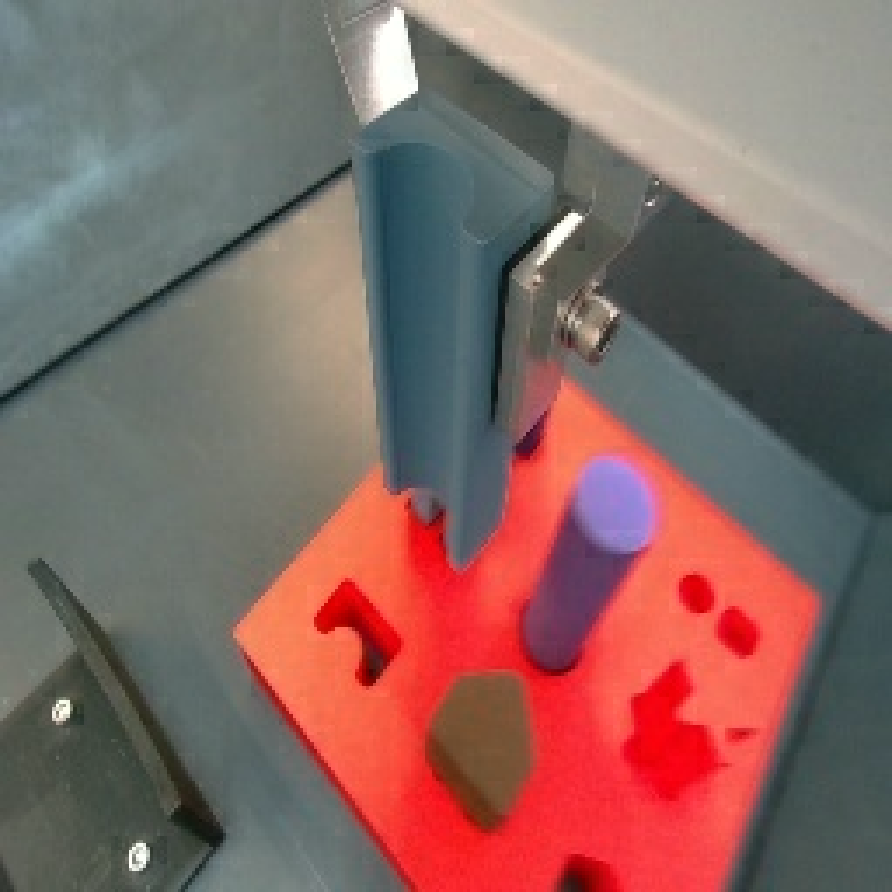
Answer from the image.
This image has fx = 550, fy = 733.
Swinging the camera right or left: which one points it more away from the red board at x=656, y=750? Left.
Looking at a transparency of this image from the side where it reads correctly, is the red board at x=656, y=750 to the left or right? Right.
